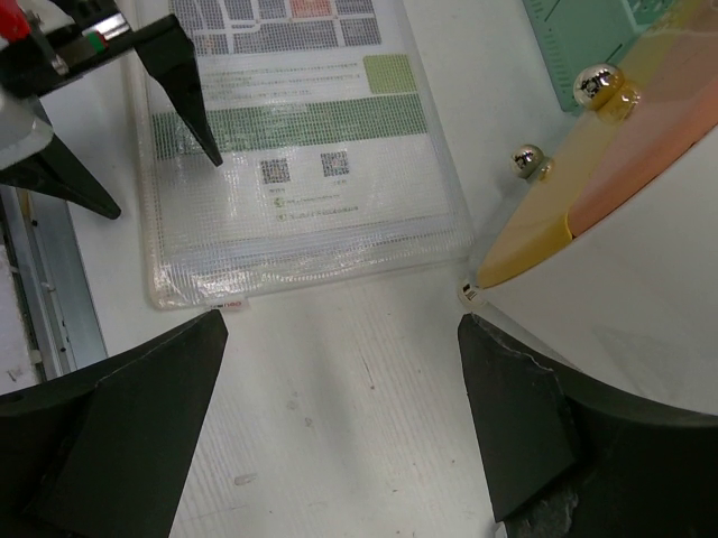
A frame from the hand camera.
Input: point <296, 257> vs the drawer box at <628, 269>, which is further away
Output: Point <296, 257>, I'd say.
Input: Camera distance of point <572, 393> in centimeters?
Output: Estimated at 8.2 cm.
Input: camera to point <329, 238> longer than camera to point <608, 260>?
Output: Yes
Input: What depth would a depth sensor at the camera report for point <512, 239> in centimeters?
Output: Its depth is about 21.0 cm.
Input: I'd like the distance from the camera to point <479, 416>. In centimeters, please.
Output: It's 12.9 cm away.
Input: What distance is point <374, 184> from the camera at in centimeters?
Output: About 34.1 cm.
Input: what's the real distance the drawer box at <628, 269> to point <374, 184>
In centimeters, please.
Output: roughly 21.9 cm
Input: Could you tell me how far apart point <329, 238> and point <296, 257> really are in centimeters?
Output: approx 2.8 cm
